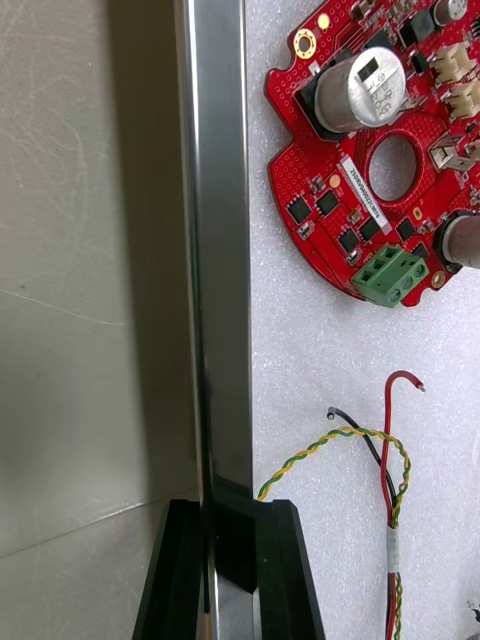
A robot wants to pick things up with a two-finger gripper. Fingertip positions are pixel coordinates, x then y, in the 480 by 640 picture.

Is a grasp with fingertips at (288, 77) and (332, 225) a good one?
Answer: No

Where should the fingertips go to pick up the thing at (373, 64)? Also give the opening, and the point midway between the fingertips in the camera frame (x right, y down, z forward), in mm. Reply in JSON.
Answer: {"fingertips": [[332, 15], [367, 170]], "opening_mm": 41, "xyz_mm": [33, -62, 109]}

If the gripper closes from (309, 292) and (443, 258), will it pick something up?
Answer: No

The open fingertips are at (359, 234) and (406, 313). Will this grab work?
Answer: Yes

